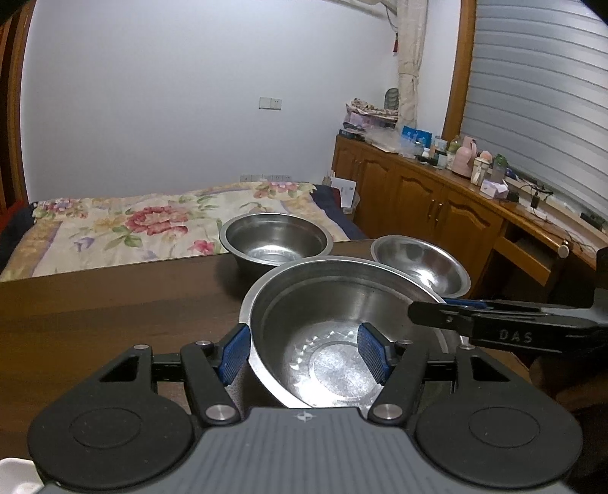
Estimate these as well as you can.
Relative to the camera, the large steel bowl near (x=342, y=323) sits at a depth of 9.8 inches.
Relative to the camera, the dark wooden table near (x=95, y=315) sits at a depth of 8.9 inches.
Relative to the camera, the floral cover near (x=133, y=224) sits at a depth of 36.2 inches.
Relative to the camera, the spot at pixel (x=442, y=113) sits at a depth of 64.4 inches.
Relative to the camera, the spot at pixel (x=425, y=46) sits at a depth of 61.5 inches.
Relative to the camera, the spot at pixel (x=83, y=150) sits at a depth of 55.0 inches.
